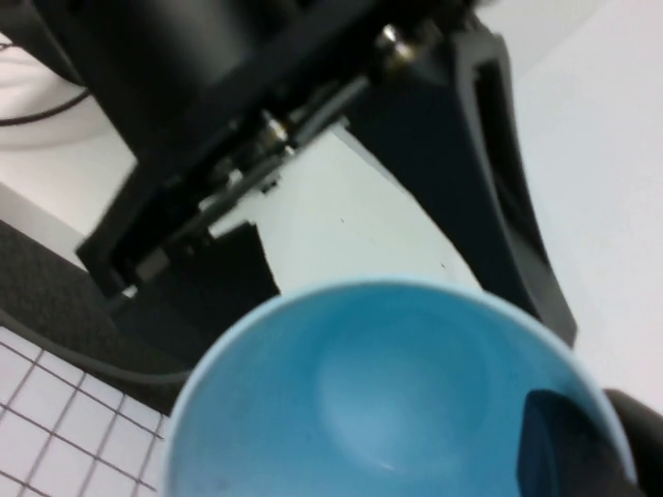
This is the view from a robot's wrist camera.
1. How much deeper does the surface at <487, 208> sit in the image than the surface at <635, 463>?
~5.8 centimetres
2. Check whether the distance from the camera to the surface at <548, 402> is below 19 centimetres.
Yes
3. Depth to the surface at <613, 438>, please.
~9.1 centimetres
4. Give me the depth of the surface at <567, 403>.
~10.3 centimetres
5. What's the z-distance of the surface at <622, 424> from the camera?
~9.6 centimetres
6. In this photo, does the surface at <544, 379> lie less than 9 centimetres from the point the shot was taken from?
No
